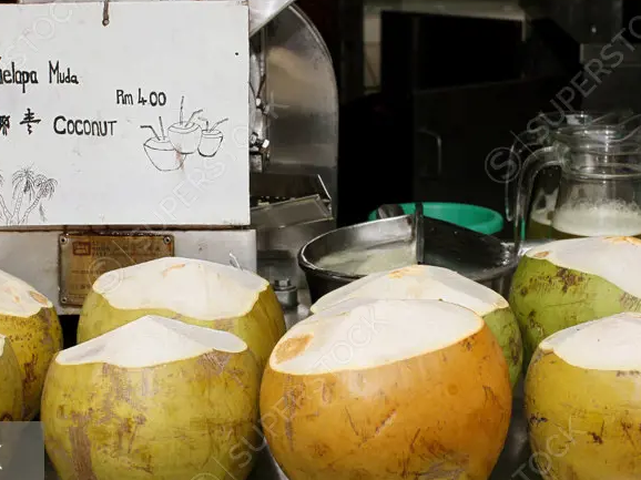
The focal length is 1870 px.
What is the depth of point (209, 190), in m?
1.781
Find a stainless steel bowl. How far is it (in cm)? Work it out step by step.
Location: (398, 233)
Opposite edges: (298, 252), (512, 252)
Span in pixels = 512 − 298 = 214 px
Physical span ≈ 20.6 cm
Depth = focal length × physical span ÷ span in pixels = 1870 × 20.6 ÷ 214 = 180.0 cm
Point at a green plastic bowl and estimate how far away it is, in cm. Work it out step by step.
Location: (459, 215)
Opposite edges: (372, 212), (504, 222)
Span in pixels = √((504 − 372)² + (222 − 212)²) = 132 px
Physical span ≈ 15.8 cm
Depth = focal length × physical span ÷ span in pixels = 1870 × 15.8 ÷ 132 = 223.8 cm
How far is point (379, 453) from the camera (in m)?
1.462
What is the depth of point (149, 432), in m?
1.476
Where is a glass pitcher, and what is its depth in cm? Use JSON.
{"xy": [597, 179], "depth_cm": 185.9}
